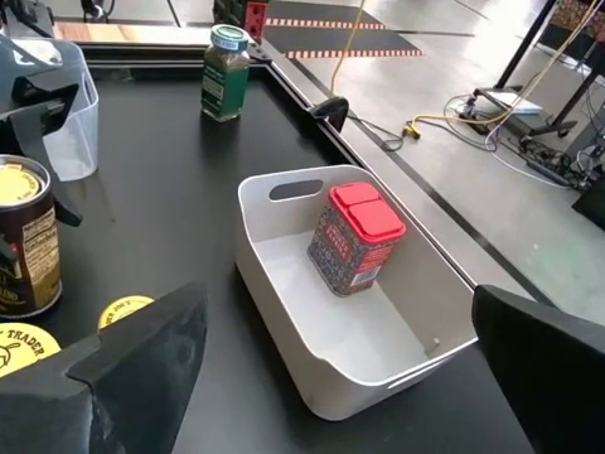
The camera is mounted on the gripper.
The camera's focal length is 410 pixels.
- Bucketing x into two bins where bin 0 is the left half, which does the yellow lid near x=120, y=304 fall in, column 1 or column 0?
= column 0
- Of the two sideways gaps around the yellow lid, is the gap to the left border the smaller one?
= yes
